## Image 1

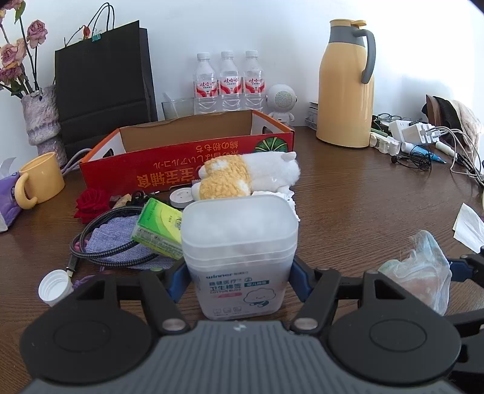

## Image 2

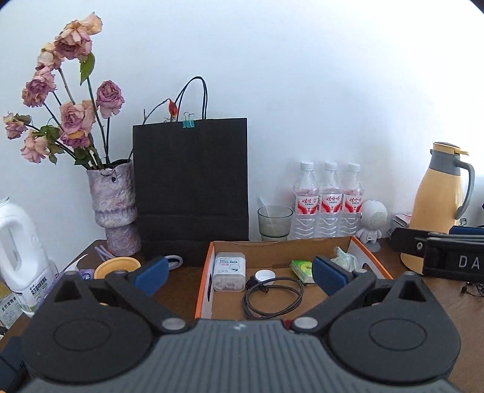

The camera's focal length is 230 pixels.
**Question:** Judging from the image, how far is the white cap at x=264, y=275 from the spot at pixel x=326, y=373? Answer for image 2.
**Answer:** About 42.9 centimeters.

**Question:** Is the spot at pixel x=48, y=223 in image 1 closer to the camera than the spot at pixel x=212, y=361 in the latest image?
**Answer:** No.

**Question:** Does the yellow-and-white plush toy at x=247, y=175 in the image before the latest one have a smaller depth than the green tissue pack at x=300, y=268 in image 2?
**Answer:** Yes.

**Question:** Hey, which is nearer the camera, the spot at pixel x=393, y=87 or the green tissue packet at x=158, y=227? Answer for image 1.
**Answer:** The green tissue packet at x=158, y=227.

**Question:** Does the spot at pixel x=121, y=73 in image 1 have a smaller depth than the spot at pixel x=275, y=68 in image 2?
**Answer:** Yes.

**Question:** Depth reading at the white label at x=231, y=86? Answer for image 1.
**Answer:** About 52.2 centimeters.

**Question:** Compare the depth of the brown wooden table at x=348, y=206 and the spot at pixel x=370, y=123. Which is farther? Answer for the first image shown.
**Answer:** The spot at pixel x=370, y=123.

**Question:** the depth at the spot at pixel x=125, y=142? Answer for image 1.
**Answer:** About 47.4 centimeters.

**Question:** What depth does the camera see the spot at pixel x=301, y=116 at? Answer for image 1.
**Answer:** About 65.2 centimeters.

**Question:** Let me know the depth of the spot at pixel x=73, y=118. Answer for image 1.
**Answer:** About 42.4 centimeters.

